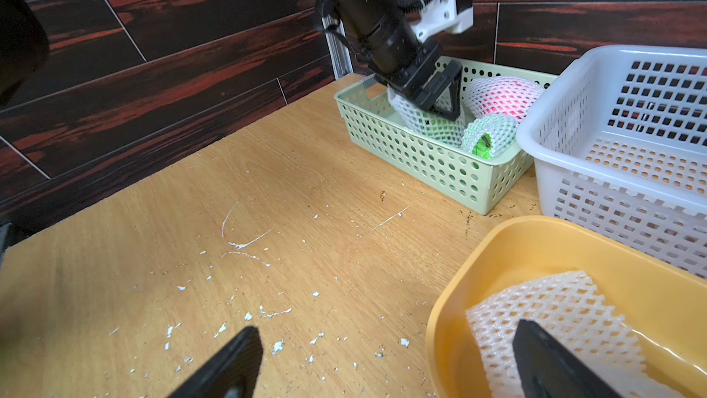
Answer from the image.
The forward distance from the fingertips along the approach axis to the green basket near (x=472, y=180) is 20.5 cm.
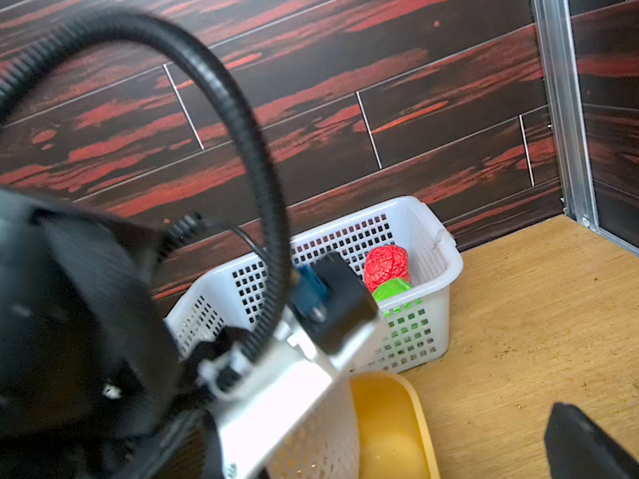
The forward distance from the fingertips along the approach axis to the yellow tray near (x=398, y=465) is 12.8 cm.
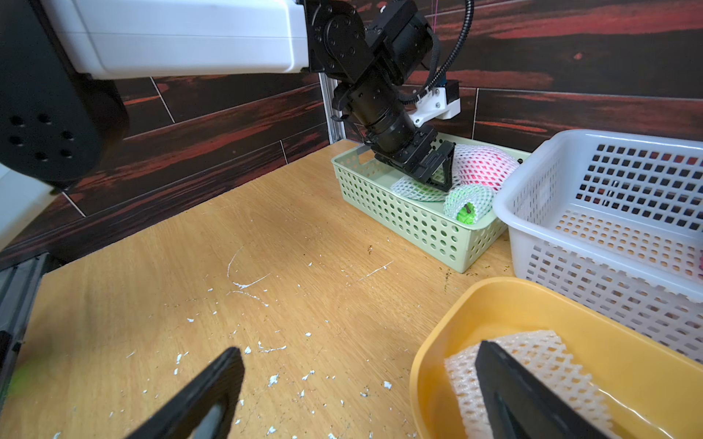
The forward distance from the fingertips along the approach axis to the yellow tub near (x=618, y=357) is 7.3 cm.
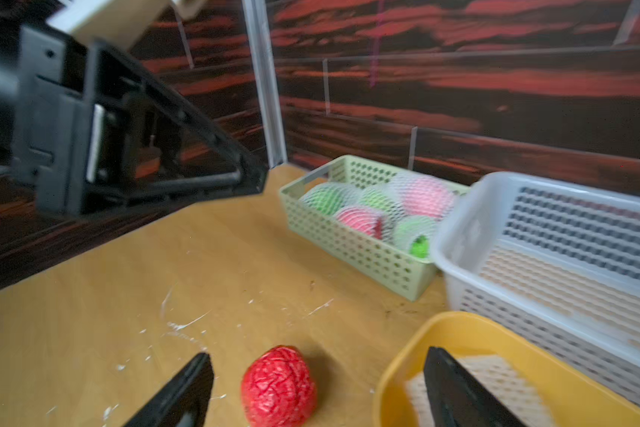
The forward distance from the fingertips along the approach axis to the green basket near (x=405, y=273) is 20.6 cm.
